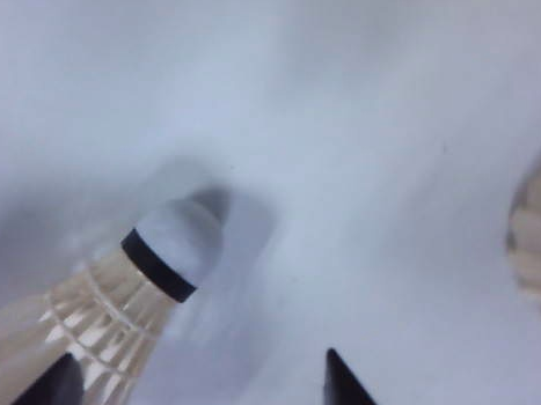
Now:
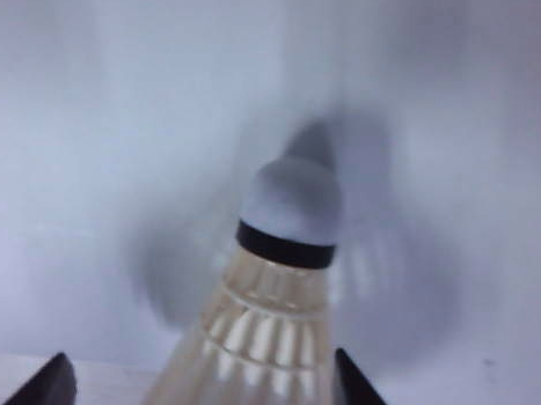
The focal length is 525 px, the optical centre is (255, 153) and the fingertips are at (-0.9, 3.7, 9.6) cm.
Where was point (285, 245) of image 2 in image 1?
[167, 273]
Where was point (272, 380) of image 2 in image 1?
[90, 366]
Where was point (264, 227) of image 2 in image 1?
[163, 255]
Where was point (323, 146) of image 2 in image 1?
[221, 207]
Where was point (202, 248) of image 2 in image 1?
[66, 248]
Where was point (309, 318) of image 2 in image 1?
[145, 336]
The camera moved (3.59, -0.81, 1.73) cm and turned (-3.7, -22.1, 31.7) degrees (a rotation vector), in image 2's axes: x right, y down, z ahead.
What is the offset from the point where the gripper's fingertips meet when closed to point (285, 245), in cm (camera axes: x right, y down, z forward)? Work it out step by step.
Match in image 1: (167, 273)
Lens distortion: small
With the camera's turn undone = (167, 273) rotated by (3.7, 22.1, -31.7) degrees = (431, 215)
Parallax in x = 431 - 285 = 146 px
Pixels from centre = 431 - 255 = 176 px
Depth = (focal length * move right - pixels from centre * move ahead) / parallax = (525 * 3.59 - 176 * 1.73) / 146 = (1884.75 - 304.48) / 146 = 1580.27 / 146 = 10.8 cm
Right of the camera = (x - centre x) * depth / focal length = (285 - 255) * 10.8 / 525 = 0.6 cm
Down from the camera = (y - centre y) * depth / focal length = (245 - 153) * 10.8 / 525 = 1.9 cm
Offset = (right, down, depth) - fingertips = (0.6, 1.9, 10.8) - (-0.9, 3.7, 9.6) = (1.5, -1.8, 1.2) cm
Between the fingers? no
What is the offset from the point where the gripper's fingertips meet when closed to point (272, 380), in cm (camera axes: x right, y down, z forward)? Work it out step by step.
Match in image 1: (90, 366)
Lens distortion: small
With the camera's turn undone = (90, 366) rotated by (3.7, 22.1, -31.7) degrees = (412, 327)
Parallax in x = 412 - 272 = 140 px
Pixels from centre = 412 - 255 = 157 px
Depth = (focal length * move right - pixels from centre * move ahead) / parallax = (525 * 3.59 - 157 * 1.73) / 140 = (1884.75 - 271.61) / 140 = 1613.14 / 140 = 11.5 cm
Right of the camera = (x - centre x) * depth / focal length = (272 - 255) * 11.5 / 525 = 0.4 cm
Down from the camera = (y - centre y) * depth / focal length = (380 - 153) * 11.5 / 525 = 5.0 cm
Offset = (right, down, depth) - fingertips = (0.4, 5.0, 11.5) - (-0.9, 3.7, 9.6) = (1.3, 1.3, 1.9) cm
Between the fingers? no
